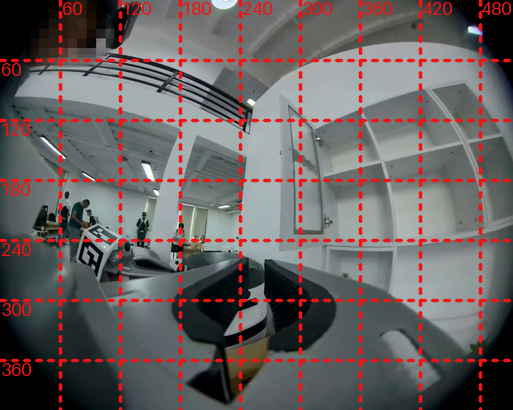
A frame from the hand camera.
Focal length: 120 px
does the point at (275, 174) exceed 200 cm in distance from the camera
no
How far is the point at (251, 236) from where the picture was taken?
approx. 128 cm
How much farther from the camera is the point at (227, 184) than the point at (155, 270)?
approx. 311 cm
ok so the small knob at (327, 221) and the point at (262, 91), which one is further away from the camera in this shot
the point at (262, 91)
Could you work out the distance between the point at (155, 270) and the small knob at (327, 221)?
approx. 59 cm
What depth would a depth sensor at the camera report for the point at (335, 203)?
approx. 62 cm
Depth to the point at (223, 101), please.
approx. 171 cm
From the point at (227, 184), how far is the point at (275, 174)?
approx. 239 cm
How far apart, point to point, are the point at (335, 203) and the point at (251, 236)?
approx. 90 cm
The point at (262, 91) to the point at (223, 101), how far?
approx. 262 cm
